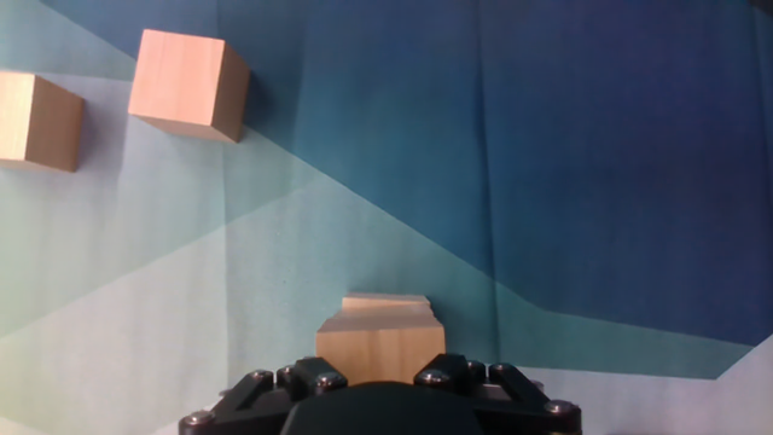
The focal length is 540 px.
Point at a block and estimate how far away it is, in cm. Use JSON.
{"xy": [191, 74], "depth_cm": 37.4}
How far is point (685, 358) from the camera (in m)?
0.417
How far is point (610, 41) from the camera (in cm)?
43.6
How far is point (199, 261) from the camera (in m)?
0.423
